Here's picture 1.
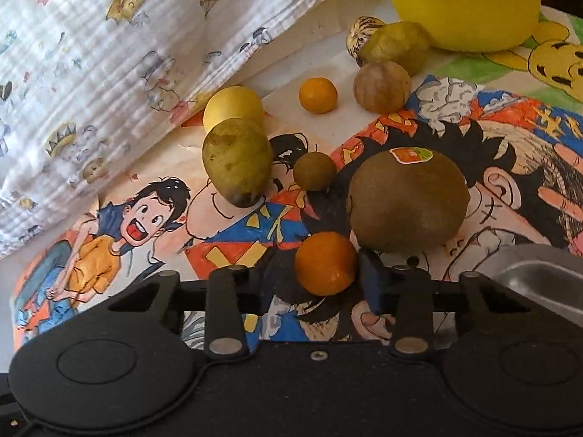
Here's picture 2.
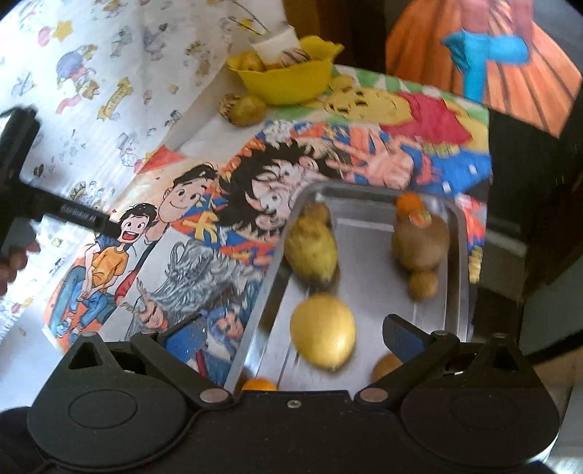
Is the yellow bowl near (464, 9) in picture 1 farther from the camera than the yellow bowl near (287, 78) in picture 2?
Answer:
no
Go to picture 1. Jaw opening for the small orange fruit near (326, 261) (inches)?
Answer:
about 1.3 inches
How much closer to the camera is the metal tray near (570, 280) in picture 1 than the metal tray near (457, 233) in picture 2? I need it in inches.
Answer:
5.9 inches
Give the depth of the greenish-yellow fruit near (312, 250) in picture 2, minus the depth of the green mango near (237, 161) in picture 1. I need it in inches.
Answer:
1.7 inches
